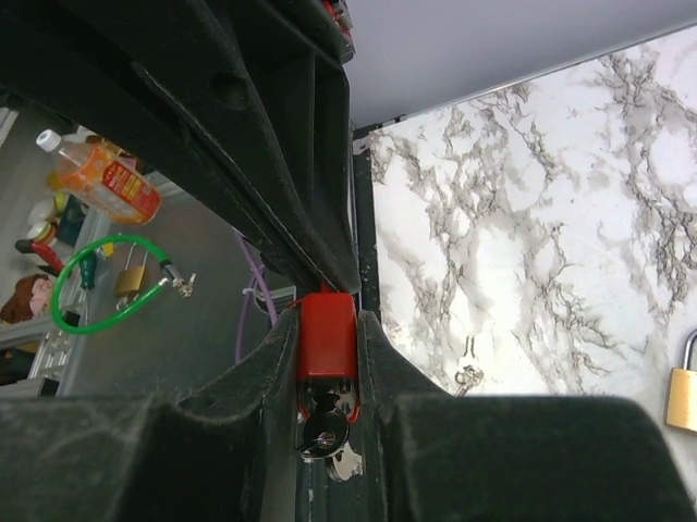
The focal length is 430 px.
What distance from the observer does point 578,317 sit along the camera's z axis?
427 mm

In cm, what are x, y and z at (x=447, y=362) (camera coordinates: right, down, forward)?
(10.2, 10.6, 45.6)

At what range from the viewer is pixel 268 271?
0.612 m

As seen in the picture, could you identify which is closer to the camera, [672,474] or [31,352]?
[672,474]

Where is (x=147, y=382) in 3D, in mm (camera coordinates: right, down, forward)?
(-289, 169, 602)

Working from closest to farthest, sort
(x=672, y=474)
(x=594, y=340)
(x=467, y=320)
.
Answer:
1. (x=672, y=474)
2. (x=594, y=340)
3. (x=467, y=320)

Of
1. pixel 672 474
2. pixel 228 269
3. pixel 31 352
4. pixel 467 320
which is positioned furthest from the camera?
pixel 31 352

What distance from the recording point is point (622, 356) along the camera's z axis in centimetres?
39.6

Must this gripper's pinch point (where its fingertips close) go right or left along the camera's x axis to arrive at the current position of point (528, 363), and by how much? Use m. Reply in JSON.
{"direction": "right", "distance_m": 0.183}

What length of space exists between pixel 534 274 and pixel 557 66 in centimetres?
33.5

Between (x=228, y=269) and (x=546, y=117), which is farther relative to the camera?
(x=228, y=269)

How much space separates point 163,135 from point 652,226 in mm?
493

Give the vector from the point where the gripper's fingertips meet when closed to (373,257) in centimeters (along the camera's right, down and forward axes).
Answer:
(3.4, -2.8, 41.1)

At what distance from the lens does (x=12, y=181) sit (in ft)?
7.075

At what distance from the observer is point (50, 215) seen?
7.125 feet

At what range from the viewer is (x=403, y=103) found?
2.273 ft

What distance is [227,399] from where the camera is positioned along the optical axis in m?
0.076

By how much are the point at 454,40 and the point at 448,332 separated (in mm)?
420

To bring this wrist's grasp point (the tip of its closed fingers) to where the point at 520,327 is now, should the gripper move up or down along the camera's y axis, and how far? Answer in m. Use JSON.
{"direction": "down", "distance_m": 0.048}

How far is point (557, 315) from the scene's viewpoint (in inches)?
17.15

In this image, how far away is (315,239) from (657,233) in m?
0.447

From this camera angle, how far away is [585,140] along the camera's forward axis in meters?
0.521

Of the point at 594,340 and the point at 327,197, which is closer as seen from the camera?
the point at 327,197

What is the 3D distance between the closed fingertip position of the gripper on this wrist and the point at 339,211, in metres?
0.038

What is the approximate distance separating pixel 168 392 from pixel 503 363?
0.436 metres

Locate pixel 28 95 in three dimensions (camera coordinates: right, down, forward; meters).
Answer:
(-0.070, -0.037, 0.092)

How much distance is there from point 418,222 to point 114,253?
560mm
